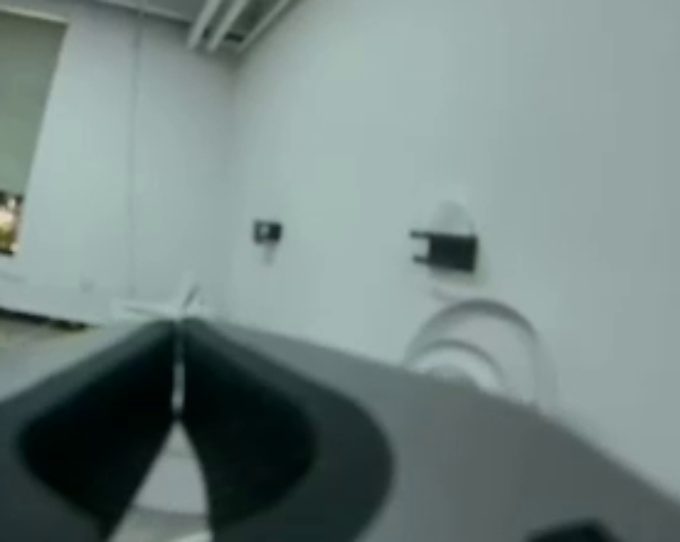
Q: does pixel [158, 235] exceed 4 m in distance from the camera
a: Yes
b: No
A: b
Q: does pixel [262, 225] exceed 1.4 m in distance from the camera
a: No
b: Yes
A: b
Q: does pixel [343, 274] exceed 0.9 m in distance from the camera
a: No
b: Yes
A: b
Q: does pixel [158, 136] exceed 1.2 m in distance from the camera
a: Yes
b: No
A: a
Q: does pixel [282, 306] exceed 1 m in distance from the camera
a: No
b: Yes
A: b
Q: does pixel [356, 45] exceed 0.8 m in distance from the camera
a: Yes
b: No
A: a
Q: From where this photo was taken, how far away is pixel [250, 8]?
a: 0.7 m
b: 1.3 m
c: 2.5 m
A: c
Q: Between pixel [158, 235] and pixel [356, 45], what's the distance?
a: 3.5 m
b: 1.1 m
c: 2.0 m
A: c
